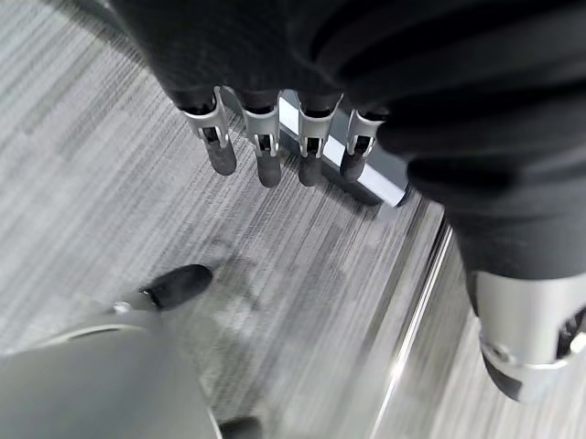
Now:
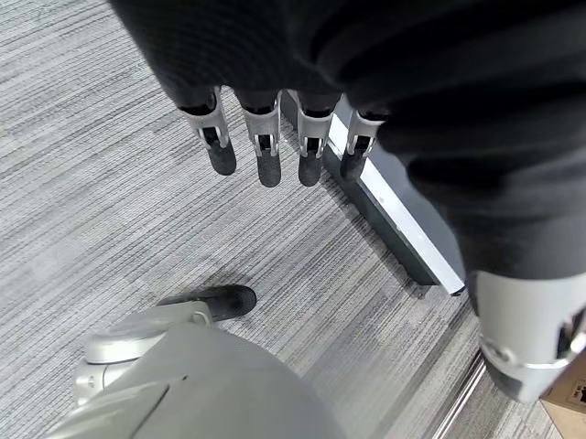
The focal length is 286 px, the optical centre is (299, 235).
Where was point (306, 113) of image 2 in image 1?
on the gripper
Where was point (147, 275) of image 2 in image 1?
[83, 286]
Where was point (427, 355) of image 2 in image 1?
[391, 269]
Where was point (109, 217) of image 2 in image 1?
[14, 240]
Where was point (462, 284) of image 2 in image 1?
[404, 194]
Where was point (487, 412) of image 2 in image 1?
[458, 300]
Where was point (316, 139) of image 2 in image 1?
on the gripper
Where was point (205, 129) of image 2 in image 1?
on the gripper
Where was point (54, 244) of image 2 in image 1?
out of view
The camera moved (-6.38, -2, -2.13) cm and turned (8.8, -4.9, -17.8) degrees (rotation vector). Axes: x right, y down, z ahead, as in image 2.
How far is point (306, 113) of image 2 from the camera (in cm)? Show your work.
Same point in image 1: it moves with the camera, so can't triangulate
Depth by eye ≈ 16.0 cm
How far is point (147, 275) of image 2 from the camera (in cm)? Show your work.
Same point in image 1: (83, 286)
Lens distortion: small
Without the rotation = (83, 286) rotated by (-8.8, 4.9, 17.8) degrees = (104, 264)
Disparity in x = 104 - 147 = -43 px
Pixels from centre = 104 - 299 = -195 px
Depth = (focal length × move right - pixels from centre × move ahead) / disparity = (286 × (-6.38) - (-195) × (-2.13)) / (-43) = (-1824.68 - 415.35) / (-43) = -2240.03 / (-43) = 52.1 cm
